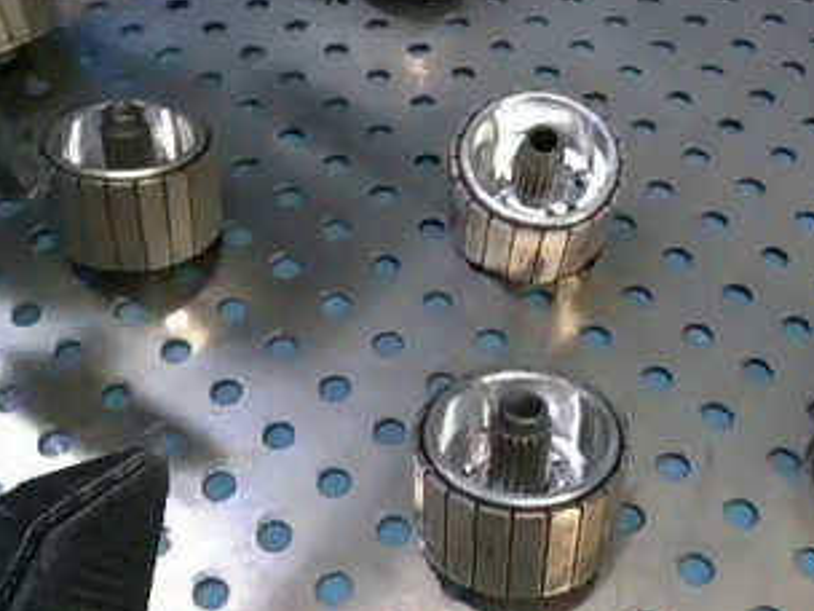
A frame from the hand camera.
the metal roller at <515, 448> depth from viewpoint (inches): 7
